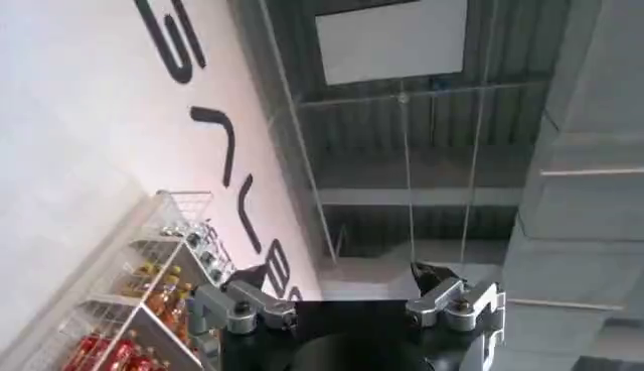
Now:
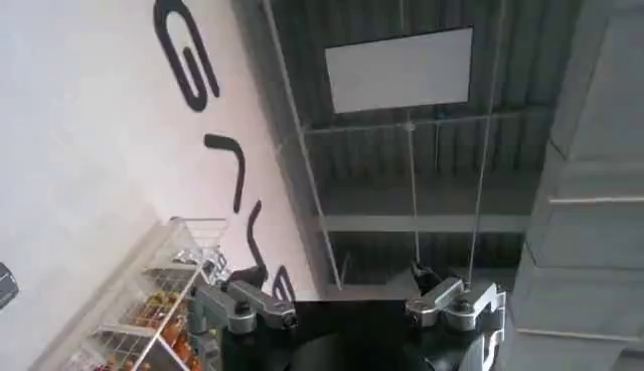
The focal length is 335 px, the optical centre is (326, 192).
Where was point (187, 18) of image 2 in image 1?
out of view
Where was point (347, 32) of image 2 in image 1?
out of view
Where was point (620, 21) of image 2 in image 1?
out of view
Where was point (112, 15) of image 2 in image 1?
out of view
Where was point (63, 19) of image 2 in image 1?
out of view
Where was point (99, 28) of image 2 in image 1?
out of view
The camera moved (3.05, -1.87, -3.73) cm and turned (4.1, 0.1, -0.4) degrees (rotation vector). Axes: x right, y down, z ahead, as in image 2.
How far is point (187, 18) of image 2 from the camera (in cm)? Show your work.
Match in image 1: out of view, so can't triangulate
Estimated depth ≈ 178.6 cm
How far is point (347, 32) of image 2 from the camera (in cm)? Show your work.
Match in image 1: out of view, so can't triangulate
Estimated depth ≈ 303.0 cm
